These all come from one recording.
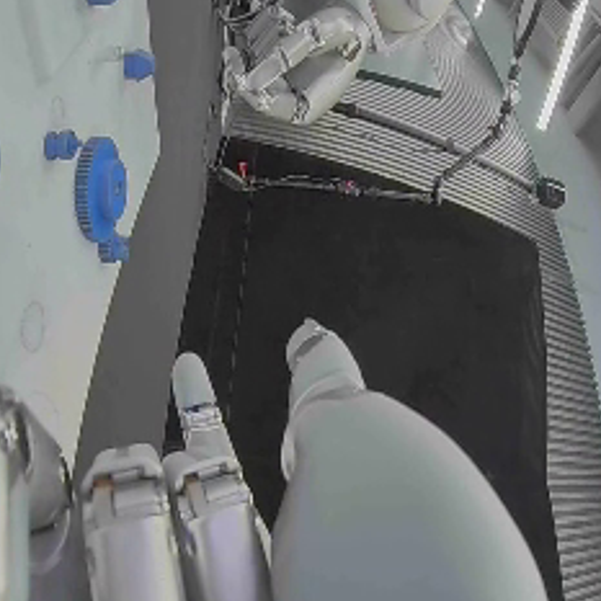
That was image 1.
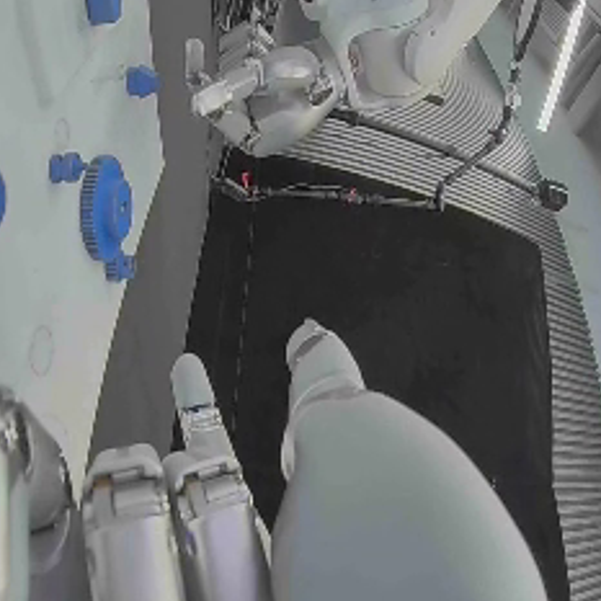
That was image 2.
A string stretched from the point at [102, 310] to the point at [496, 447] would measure 1.39 m.
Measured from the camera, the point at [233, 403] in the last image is 1.05 m away.
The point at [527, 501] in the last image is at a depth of 1.13 m.
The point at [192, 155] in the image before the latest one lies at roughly 0.61 m from the camera.
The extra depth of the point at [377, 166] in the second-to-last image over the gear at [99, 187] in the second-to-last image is 1.15 m.
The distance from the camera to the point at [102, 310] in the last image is 0.26 m.
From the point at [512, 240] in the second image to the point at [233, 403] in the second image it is 1.53 m.
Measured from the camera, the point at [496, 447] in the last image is 1.19 m away.
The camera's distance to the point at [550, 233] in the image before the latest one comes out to 1.83 m.
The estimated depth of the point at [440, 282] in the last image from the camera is 1.39 m.
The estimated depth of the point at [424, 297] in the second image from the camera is 1.34 m.
